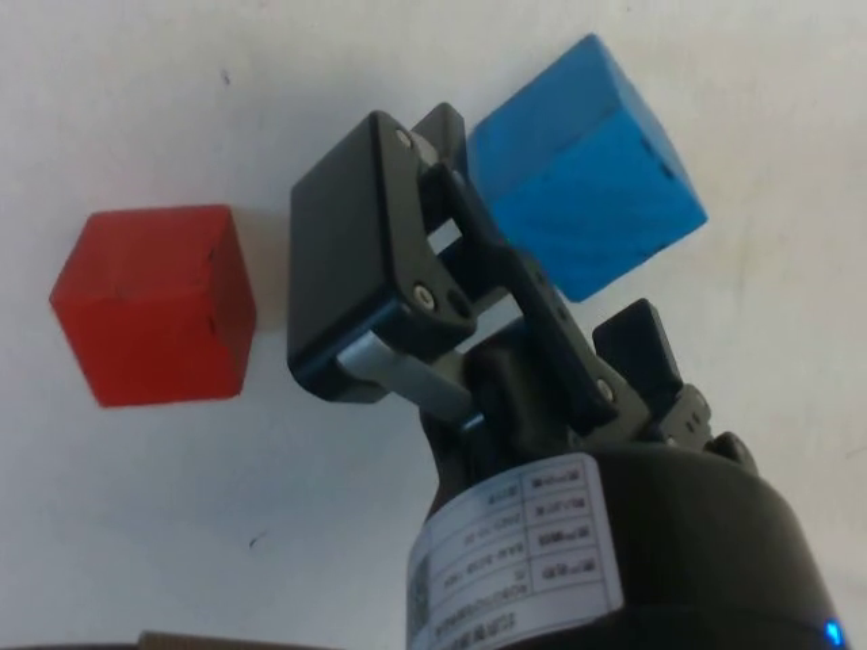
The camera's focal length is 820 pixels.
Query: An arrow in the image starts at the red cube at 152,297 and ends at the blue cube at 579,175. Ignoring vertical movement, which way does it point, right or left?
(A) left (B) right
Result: B
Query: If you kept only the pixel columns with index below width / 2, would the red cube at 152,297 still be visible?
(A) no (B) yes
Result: B
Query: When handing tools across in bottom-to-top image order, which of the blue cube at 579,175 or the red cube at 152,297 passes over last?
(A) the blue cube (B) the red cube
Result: A
